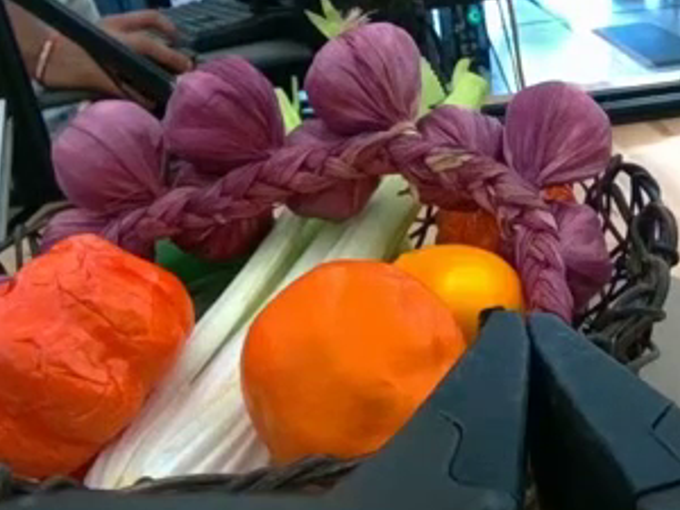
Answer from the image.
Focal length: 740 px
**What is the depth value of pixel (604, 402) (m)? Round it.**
About 0.07 metres.

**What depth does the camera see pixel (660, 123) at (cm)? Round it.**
About 71 centimetres.

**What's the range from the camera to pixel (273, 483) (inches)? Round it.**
About 7 inches.

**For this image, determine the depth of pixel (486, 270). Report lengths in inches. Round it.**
About 11 inches.

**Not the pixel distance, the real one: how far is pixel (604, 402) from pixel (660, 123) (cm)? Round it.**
About 72 centimetres.

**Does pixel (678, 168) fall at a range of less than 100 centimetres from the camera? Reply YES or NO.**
YES.

